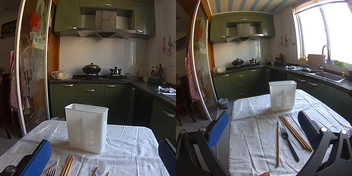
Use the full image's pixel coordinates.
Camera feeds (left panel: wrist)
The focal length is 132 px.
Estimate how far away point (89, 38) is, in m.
2.279
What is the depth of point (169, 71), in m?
1.745
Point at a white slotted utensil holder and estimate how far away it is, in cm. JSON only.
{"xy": [86, 129], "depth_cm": 43.1}
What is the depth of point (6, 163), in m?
0.331
